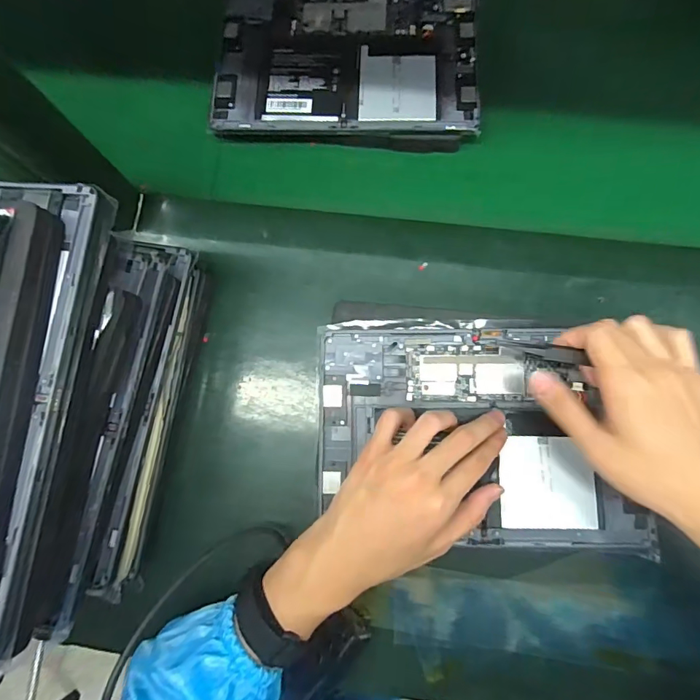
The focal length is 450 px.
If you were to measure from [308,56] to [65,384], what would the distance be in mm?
375

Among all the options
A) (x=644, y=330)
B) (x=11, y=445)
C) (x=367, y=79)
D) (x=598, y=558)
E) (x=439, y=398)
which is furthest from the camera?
(x=598, y=558)

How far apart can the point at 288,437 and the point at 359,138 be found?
11.24 inches

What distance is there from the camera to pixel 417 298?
39.1 centimetres

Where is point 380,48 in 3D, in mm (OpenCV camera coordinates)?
(31, -300, 430)

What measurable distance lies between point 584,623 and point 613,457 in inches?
12.04

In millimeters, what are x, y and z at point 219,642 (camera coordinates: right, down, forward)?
(-89, 199, 323)

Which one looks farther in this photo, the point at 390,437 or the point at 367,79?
the point at 367,79

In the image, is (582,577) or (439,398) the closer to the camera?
(439,398)

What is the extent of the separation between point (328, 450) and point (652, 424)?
0.224 meters

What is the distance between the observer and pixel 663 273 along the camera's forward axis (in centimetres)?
38.9

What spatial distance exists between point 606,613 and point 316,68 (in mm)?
624

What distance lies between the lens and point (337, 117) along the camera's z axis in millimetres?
417

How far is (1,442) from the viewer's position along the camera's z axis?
0.781 feet

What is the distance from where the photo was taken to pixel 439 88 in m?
0.416

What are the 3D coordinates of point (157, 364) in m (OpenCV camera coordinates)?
(-0.146, 0.010, 0.350)

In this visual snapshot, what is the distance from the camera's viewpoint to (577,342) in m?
0.309

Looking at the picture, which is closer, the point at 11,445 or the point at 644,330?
the point at 11,445

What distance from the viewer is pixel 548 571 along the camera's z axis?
0.515 meters

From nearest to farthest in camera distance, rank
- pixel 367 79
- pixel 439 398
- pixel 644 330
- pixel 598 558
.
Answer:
pixel 644 330, pixel 439 398, pixel 367 79, pixel 598 558

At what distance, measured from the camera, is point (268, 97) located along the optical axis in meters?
0.428

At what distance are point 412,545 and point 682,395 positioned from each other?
7.71 inches

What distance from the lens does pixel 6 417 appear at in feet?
0.788
